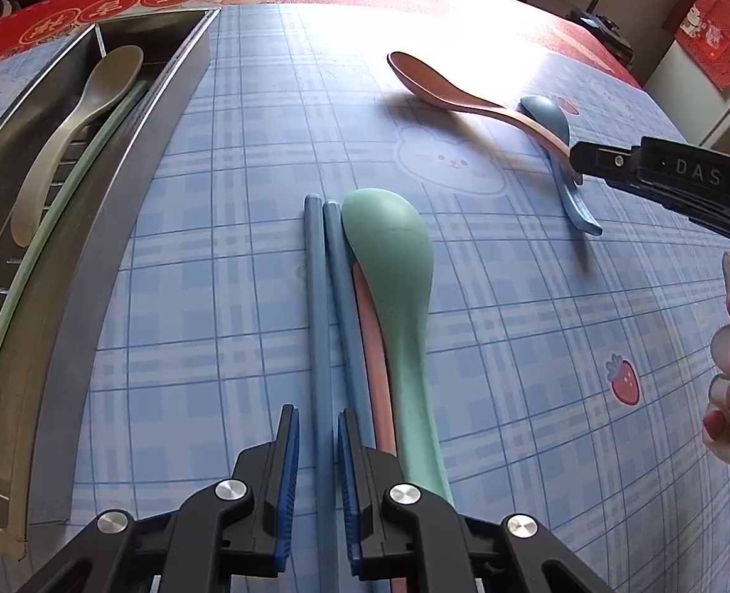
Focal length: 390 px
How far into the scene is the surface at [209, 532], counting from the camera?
Roughly 5.8 cm.
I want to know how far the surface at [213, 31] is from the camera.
Looks like 23.3 cm.
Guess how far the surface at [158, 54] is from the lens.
19.7 cm from the camera.
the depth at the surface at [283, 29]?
It's 24.8 cm away.
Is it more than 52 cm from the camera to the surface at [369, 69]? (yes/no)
no
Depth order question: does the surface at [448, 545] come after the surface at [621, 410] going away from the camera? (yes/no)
no
